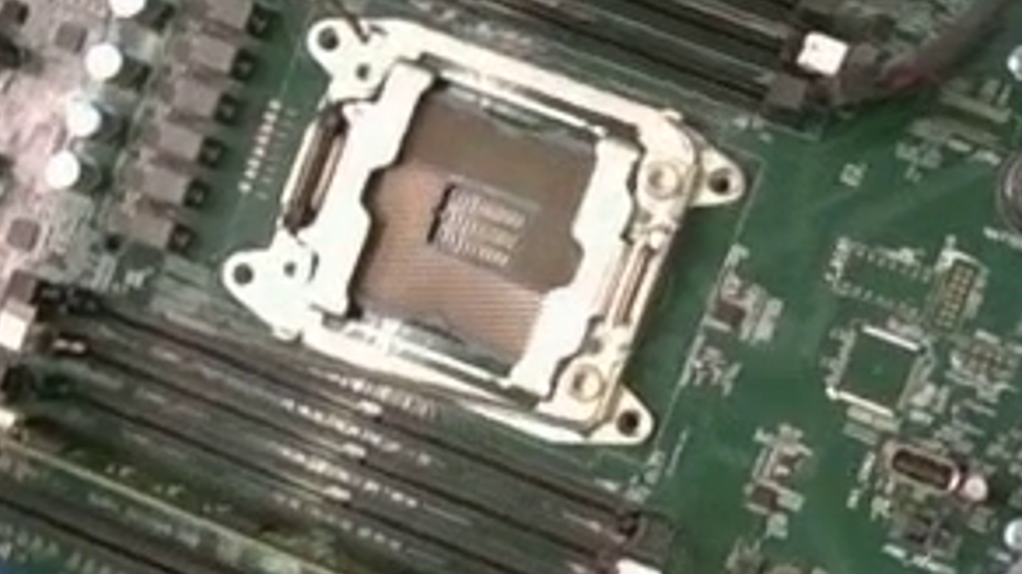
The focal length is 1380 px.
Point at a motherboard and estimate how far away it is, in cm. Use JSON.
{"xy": [414, 432], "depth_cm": 30.4}
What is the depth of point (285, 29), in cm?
31.1
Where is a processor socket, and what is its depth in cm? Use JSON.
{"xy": [484, 211], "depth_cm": 30.5}
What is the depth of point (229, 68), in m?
0.307
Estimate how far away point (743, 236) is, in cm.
30.2
